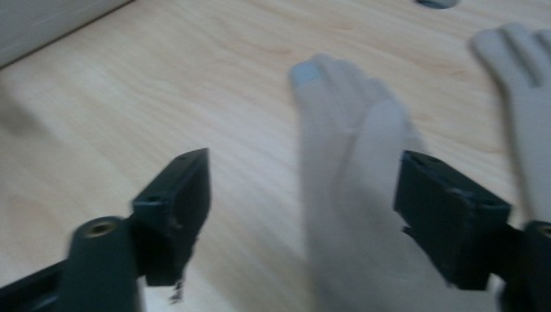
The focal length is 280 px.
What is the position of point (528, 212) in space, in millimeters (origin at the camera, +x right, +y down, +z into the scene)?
(149, 34, 165)

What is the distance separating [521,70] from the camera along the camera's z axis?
0.21 metres

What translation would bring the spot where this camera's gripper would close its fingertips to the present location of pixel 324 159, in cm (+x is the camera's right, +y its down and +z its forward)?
(2.4, -0.4, 7.8)

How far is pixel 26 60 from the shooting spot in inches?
10.20

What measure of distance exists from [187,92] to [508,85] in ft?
0.80

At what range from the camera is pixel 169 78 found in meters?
0.24

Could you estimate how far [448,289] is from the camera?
144 mm

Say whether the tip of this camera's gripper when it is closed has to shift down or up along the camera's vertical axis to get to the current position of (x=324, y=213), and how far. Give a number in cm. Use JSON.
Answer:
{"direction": "down", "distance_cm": 2.8}

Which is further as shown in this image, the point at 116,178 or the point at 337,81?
the point at 337,81

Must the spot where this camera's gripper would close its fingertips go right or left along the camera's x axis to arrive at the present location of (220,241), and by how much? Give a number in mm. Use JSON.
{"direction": "left", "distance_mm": 40}

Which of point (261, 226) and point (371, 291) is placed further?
point (261, 226)

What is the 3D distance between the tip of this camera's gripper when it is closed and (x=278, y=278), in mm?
71

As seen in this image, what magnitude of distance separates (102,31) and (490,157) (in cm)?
35.3

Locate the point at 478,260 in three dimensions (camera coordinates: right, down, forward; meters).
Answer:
(0.050, 0.026, 0.069)

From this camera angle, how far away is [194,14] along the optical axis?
292mm

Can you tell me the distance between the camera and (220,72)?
0.794 feet

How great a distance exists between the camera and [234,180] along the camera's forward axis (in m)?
0.18

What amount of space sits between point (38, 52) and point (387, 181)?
1.075ft

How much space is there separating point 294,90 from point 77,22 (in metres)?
0.23

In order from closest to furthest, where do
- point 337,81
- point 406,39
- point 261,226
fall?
point 261,226 → point 337,81 → point 406,39

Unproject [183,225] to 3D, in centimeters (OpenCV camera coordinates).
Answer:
(-2.4, 1.9, 7.6)

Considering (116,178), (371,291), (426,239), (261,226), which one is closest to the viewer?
(426,239)

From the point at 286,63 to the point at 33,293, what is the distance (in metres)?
0.23

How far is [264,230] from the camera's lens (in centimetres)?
16.6

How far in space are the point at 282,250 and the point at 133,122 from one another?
0.485ft

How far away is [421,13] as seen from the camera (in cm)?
27.9
